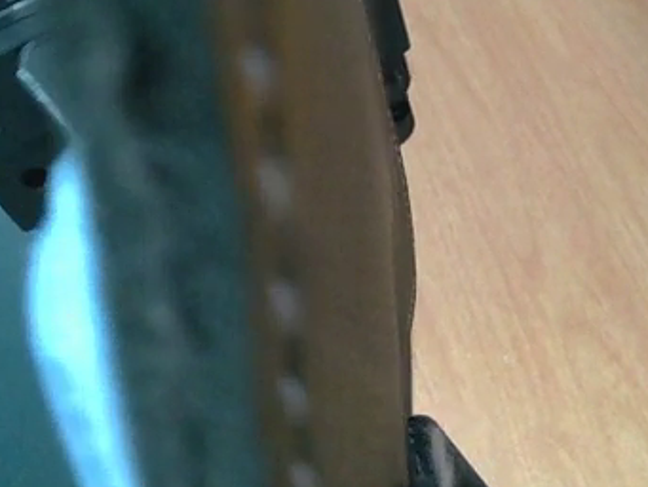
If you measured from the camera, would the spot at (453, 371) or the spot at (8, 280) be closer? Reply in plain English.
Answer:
Of the spot at (453, 371) and the spot at (8, 280), the one in front from the camera's view is the spot at (453, 371).
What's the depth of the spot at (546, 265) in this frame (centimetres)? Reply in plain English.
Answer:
Relative to the camera, the spot at (546, 265) sits at a depth of 52.3 centimetres.
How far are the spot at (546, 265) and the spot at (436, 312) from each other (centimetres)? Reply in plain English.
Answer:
The spot at (546, 265) and the spot at (436, 312) sit about 8.4 centimetres from each other.
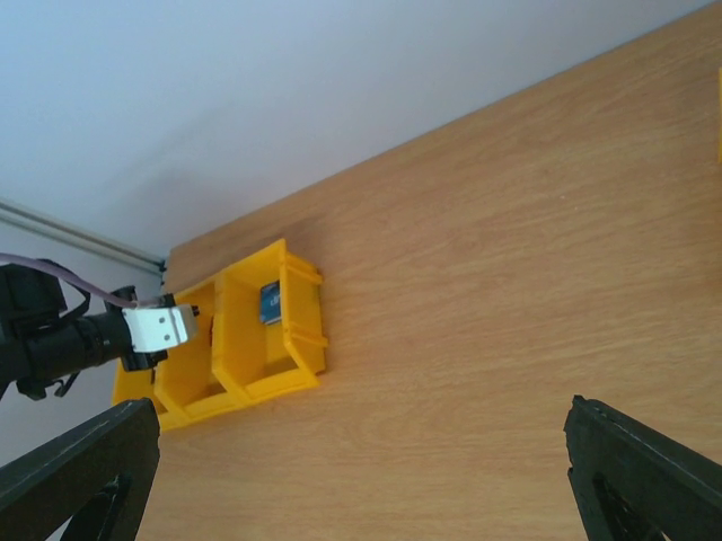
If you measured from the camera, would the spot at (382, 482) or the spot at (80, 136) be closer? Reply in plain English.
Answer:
Of the spot at (382, 482) and the spot at (80, 136), the one in front from the camera's view is the spot at (382, 482).
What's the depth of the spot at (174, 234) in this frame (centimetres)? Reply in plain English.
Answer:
Relative to the camera, the spot at (174, 234) sits at a depth of 81.7 centimetres.
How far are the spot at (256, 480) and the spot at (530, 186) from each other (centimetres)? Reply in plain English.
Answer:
The spot at (256, 480) and the spot at (530, 186) sit about 47.7 centimetres from each other.
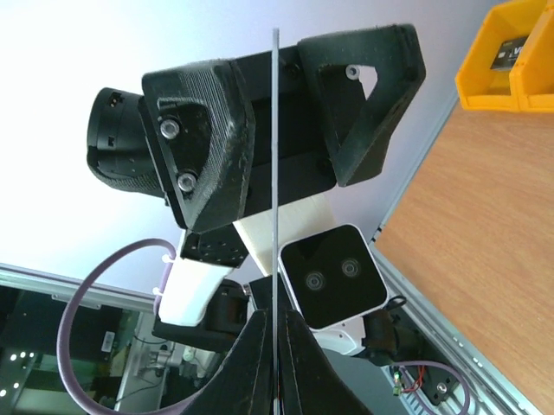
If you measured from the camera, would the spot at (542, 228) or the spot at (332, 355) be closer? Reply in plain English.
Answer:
Of the spot at (542, 228) and the spot at (332, 355), the one in front from the camera's view is the spot at (542, 228).
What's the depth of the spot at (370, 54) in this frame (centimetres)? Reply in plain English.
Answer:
Relative to the camera, the spot at (370, 54) sits at a depth of 10.4 centimetres.
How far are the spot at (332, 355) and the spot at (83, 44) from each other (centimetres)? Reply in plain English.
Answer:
The spot at (332, 355) and the spot at (83, 44) sit about 82.2 centimetres from each other.
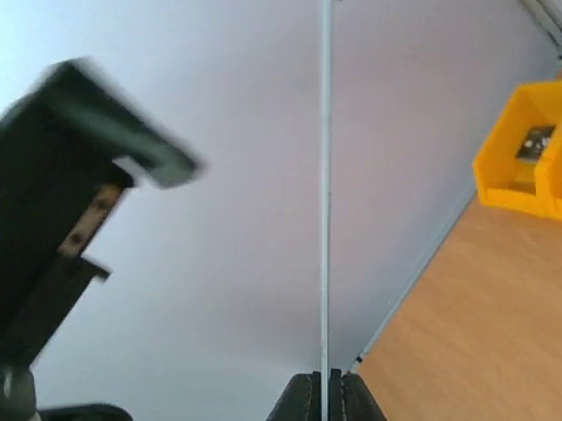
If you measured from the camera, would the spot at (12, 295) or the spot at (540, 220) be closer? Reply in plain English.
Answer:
Of the spot at (12, 295) and the spot at (540, 220), the one in front from the camera's view is the spot at (12, 295).
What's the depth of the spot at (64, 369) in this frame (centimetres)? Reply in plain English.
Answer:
Relative to the camera, the spot at (64, 369) sits at a depth of 74.0 centimetres.
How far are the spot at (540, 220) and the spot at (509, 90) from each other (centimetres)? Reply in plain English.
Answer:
The spot at (540, 220) and the spot at (509, 90) sit about 29.0 centimetres from each other.
